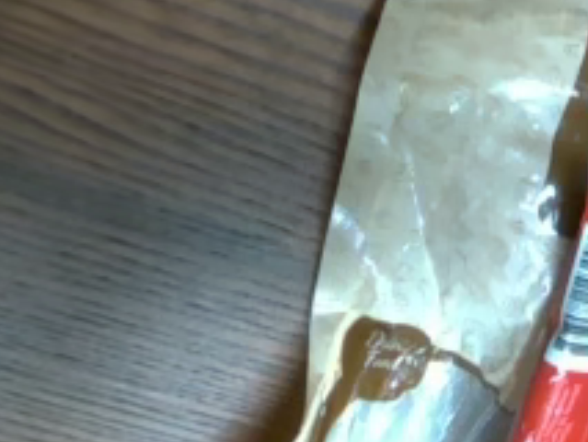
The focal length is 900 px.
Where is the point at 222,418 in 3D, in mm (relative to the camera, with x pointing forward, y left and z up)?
(241, 18, -51)

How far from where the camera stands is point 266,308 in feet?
0.748

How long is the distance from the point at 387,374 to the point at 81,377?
7.8 centimetres

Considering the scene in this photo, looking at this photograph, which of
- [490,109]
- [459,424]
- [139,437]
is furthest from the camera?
[139,437]

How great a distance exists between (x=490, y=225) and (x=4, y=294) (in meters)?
0.118

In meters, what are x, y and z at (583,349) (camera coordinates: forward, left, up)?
(0.191, -0.062, -0.027)

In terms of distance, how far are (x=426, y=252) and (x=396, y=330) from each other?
22 mm

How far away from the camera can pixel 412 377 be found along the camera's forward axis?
220 millimetres

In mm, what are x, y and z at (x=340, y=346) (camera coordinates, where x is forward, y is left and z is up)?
(222, -12, -30)

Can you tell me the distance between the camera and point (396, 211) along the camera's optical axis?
0.206 metres

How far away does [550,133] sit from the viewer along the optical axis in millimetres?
195

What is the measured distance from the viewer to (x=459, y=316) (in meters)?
0.208

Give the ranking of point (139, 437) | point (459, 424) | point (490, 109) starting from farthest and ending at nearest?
1. point (139, 437)
2. point (459, 424)
3. point (490, 109)

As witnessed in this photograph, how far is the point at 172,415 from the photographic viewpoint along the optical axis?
0.240m

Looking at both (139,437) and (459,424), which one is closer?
(459,424)

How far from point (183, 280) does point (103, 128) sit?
4.3cm

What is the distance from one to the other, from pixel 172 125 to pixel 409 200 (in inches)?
2.25

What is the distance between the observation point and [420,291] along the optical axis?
0.209 meters

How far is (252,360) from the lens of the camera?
0.234 metres

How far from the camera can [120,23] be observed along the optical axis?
19.8 cm

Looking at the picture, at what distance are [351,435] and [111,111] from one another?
0.098 meters
